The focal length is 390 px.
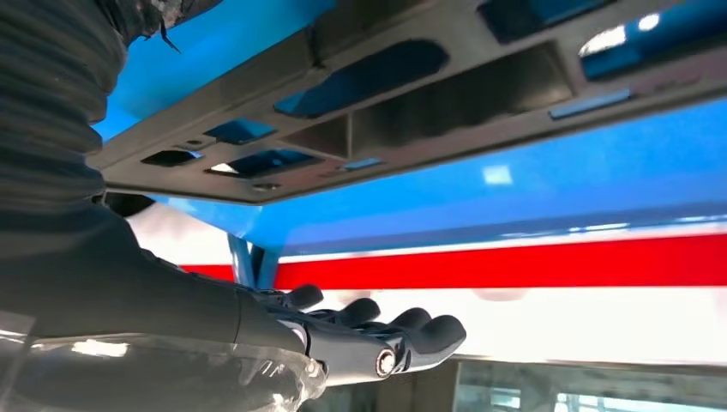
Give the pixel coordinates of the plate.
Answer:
[369,103]

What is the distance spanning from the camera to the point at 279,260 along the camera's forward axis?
2.063 feet
